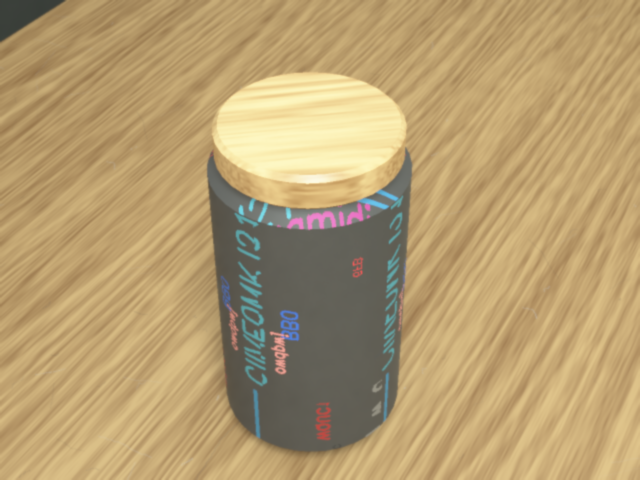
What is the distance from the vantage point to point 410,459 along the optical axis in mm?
455

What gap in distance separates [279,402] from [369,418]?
42mm

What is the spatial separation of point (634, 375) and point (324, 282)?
0.608 feet

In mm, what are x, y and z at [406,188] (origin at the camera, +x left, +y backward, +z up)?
(-32, -390, 19)

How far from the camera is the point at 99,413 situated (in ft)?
1.561

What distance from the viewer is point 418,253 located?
0.560 meters

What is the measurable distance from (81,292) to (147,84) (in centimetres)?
20.2

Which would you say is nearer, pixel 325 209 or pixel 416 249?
pixel 325 209

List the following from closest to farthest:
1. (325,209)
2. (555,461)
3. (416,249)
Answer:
(325,209) < (555,461) < (416,249)

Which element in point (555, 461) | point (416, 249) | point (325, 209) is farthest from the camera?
point (416, 249)

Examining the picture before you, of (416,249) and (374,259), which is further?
(416,249)

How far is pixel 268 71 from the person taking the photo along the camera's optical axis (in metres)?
0.704

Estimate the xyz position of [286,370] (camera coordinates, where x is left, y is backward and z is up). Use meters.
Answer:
(0.013, -0.420, -0.052)

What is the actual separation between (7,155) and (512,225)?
302mm

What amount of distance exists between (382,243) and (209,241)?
0.197m

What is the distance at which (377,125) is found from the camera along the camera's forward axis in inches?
15.20

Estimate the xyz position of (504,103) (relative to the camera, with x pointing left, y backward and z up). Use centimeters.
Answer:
(-11.8, -67.3, 8.8)

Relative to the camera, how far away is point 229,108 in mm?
395

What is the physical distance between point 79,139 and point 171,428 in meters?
0.241

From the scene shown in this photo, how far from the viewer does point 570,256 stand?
1.830 feet

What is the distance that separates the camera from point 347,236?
1.237 ft

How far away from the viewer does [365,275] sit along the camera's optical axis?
0.394 meters

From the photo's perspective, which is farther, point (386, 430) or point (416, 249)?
point (416, 249)
